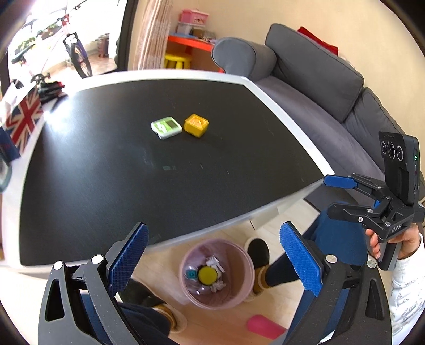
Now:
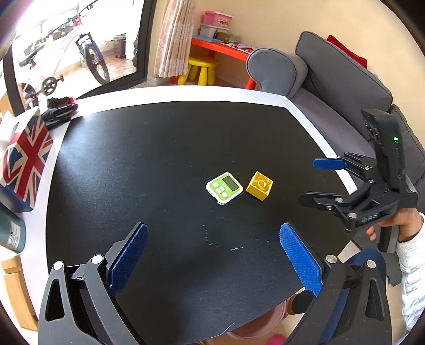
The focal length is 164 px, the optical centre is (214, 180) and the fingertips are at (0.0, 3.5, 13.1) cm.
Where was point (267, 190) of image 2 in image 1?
[204, 128]
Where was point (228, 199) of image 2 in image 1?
[168, 135]
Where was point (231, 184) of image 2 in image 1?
[172, 125]
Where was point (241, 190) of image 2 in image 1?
[180, 129]
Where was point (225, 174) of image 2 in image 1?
[169, 118]
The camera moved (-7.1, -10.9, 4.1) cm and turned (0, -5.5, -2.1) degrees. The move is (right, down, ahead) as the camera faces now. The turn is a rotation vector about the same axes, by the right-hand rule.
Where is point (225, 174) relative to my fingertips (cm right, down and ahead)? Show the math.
In image 1: (169, 118)
Lens distortion: too large to triangulate
Depth by eye: about 25.4 cm
Right of the camera = (x - centre x) * depth / focal length = (225 - 214) * 25.4 / 164 = 1.7 cm
Down from the camera = (y - centre y) * depth / focal length = (174 - 180) * 25.4 / 164 = -0.9 cm
From the fingertips = (right, down, depth) - fingertips = (1.7, -0.9, 25.4) - (0.0, 3.5, 13.1) = (1.7, -4.4, 12.3) cm
Would the fingertips close on that exact spot? no
